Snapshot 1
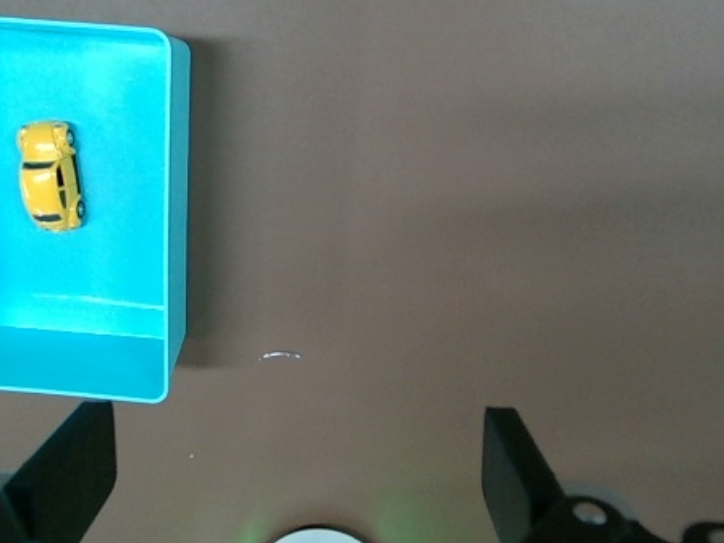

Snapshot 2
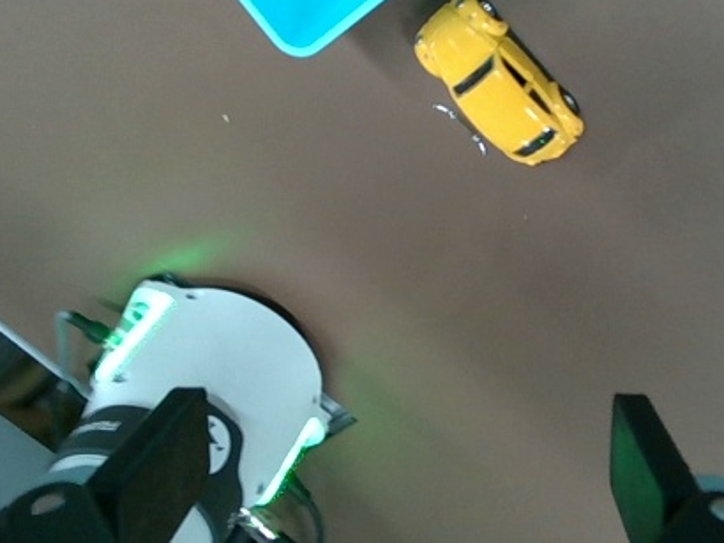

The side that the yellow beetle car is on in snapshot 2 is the right.
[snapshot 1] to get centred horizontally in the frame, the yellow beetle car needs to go right.
